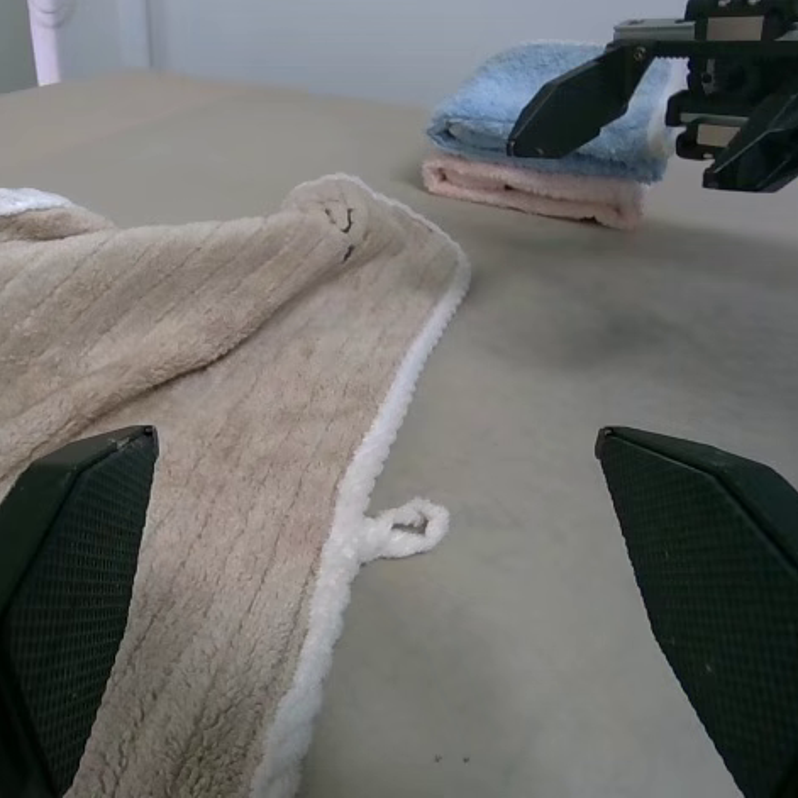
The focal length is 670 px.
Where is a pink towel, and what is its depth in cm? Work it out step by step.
Location: (607, 200)
Endpoints: (422, 170), (640, 207)
Size in pixels = sqrt((640 - 422)^2 + (207 - 170)^2) = 221 px
Real size: about 15.3 cm
Depth = focal length * real size / size in pixels = 670 * 15.3 / 221 = 46.4 cm
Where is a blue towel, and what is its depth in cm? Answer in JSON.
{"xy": [471, 124], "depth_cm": 44.9}
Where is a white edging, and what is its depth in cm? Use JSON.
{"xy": [348, 559], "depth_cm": 19.3}
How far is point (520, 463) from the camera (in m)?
0.234
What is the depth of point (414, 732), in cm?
15.5
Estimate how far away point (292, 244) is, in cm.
29.2
